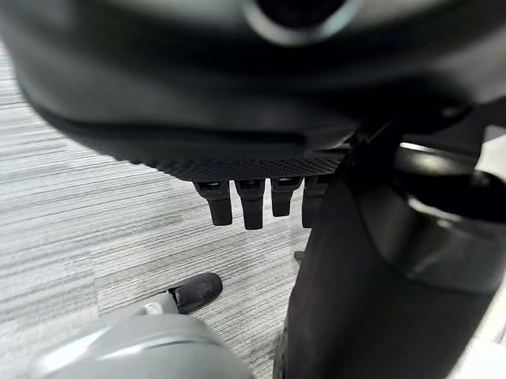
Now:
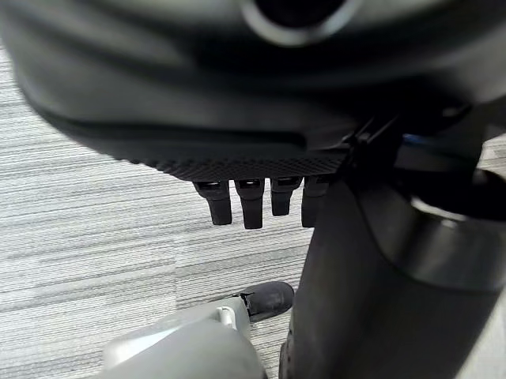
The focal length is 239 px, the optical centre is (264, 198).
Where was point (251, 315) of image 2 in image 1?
[179, 306]
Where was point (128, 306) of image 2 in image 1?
[44, 326]
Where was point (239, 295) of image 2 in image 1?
[166, 290]
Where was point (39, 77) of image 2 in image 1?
on the gripper
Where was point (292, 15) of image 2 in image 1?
on the gripper
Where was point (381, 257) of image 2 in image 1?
on the gripper
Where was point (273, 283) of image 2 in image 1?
[200, 274]
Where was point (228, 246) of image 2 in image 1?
[152, 247]
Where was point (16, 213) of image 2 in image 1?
out of view
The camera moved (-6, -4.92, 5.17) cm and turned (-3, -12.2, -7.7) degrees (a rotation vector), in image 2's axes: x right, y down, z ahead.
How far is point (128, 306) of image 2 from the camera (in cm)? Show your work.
Match in image 1: (44, 326)
Lens distortion: small
With the camera's turn undone = (44, 326) rotated by (3, 12.2, 7.7) degrees = (116, 271)
Parallax in y = 271 - 306 = -35 px
Pixels from centre = 271 - 198 = 73 px
Depth = (focal length * move down - pixels from centre * move ahead) / parallax = (239 * (-4.92) - 73 * 5.17) / (-35) = (-1175.88 - 377.41) / (-35) = -1553.29 / (-35) = 44.4 cm
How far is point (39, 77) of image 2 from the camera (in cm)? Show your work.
Match in image 1: it moves with the camera, so can't triangulate
Depth by eye ≈ 4.9 cm
